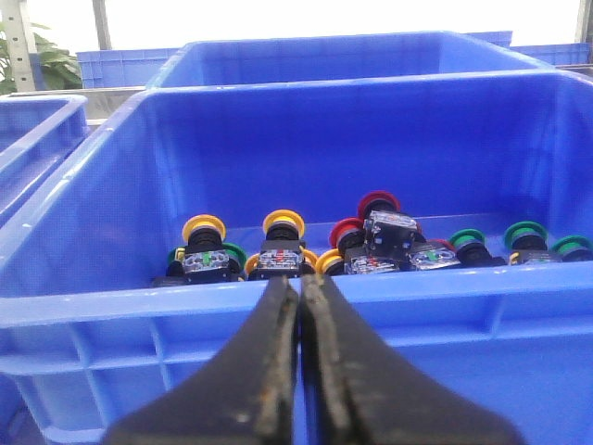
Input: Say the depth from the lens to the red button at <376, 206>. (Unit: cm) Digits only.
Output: 39.5
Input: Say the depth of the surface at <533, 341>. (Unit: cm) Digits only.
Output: 19.0
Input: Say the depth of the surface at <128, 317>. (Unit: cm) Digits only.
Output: 16.9
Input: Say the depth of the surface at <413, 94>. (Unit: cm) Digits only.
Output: 45.0
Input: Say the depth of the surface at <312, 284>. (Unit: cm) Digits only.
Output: 11.3
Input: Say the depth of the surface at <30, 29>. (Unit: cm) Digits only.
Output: 122.3
